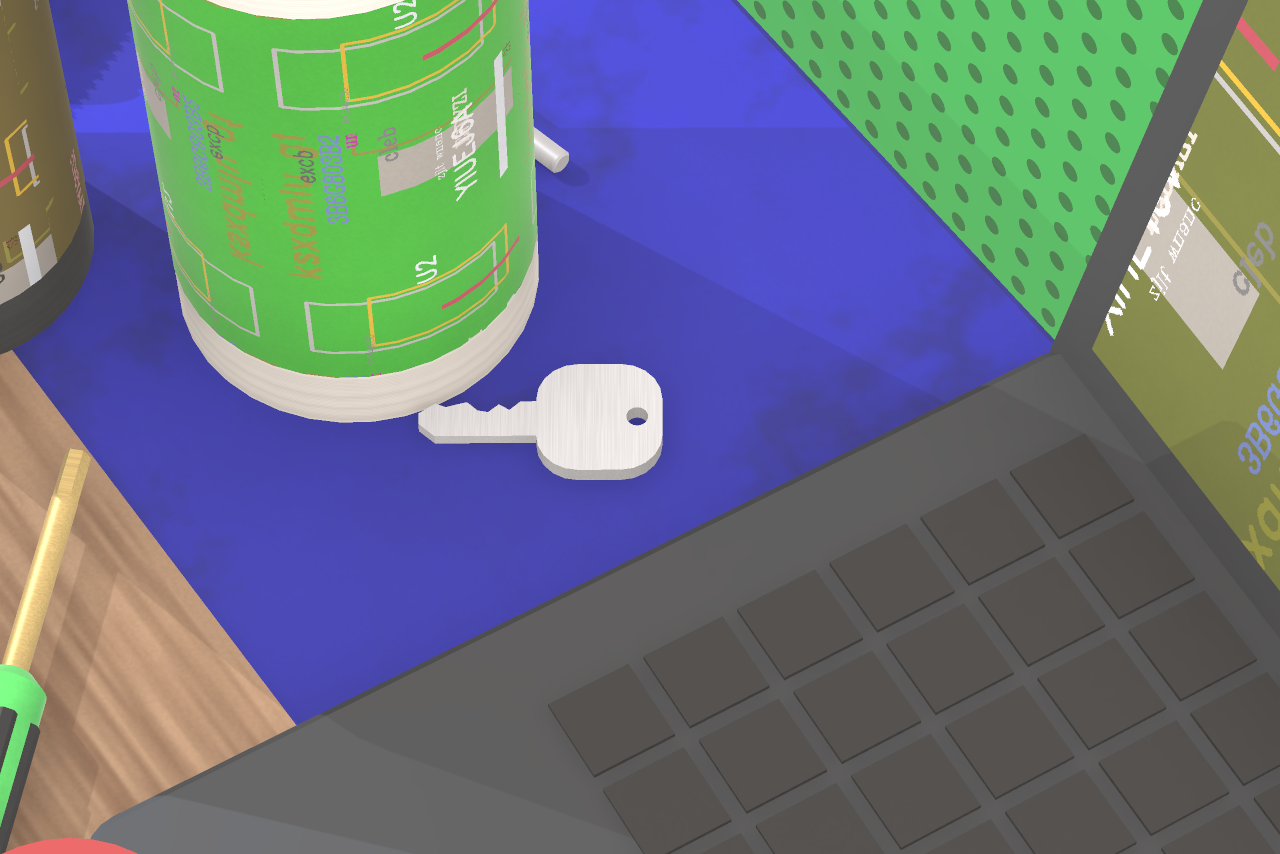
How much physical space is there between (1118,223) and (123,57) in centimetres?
20.6

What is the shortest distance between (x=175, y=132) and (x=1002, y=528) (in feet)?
0.529

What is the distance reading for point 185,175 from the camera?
0.679 metres

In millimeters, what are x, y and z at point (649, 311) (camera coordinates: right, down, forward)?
(2, -22, 738)

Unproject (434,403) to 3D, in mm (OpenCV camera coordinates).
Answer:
(-38, -4, 726)

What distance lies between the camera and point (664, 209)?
0.751m

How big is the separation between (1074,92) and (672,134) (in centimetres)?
44.5

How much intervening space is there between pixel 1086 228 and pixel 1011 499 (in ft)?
1.761

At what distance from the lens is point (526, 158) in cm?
69.9

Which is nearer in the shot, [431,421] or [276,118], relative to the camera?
[276,118]

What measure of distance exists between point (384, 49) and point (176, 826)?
13.7 cm

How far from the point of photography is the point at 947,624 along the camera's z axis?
0.685 m

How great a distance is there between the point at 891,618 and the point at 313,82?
14.0 centimetres

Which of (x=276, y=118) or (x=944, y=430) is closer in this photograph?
(x=276, y=118)

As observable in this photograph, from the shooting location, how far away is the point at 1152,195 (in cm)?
67.9

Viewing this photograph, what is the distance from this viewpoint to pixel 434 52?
25.31 inches

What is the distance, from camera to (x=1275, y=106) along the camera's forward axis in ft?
2.108

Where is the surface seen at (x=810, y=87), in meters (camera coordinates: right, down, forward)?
(0.033, -0.066, 0.767)

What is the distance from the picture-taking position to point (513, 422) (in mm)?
721

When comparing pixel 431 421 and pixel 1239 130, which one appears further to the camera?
pixel 431 421

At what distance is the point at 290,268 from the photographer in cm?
68.5
